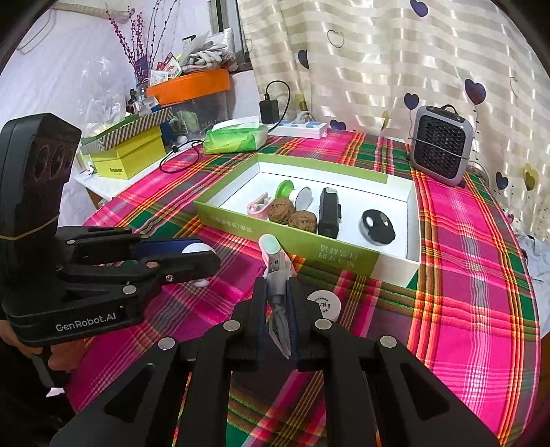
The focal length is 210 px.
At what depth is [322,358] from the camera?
0.217 ft

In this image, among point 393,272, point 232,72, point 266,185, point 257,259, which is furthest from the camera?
point 232,72

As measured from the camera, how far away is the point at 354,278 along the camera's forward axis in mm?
181

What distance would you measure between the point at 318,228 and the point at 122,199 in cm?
39.6

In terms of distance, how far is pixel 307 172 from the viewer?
0.308 meters

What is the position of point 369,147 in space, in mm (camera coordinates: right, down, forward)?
(220, -193, 428)

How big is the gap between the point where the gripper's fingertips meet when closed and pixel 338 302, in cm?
5.2

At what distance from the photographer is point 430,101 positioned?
336 mm

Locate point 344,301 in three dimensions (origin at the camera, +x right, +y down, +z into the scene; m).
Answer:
(0.060, 0.060, 0.165)

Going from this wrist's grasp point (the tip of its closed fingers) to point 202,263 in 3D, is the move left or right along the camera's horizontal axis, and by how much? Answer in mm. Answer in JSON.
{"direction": "left", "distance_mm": 49}

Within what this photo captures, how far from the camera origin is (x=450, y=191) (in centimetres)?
27.8

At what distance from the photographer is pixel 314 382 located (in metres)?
0.119

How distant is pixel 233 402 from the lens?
0.110m

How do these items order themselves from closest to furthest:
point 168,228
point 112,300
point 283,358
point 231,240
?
point 112,300 < point 283,358 < point 231,240 < point 168,228

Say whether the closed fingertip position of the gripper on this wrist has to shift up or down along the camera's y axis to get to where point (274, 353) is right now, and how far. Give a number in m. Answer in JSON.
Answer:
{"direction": "down", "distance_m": 0.055}

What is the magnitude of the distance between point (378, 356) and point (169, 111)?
0.643 m

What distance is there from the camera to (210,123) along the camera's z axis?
1.998 ft

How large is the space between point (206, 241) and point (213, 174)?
0.186 meters

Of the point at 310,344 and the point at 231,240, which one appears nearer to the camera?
the point at 310,344

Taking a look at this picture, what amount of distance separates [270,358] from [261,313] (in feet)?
0.244

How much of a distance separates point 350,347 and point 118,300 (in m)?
0.097

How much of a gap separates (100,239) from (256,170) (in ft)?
0.871

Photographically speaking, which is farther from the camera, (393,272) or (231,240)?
(231,240)

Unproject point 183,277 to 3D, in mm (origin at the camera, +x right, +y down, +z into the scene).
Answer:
(-57, 29, 121)

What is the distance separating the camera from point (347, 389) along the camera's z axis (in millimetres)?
46

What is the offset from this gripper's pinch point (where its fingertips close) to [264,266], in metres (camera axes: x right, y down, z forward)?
(-0.010, -0.001, 0.073)
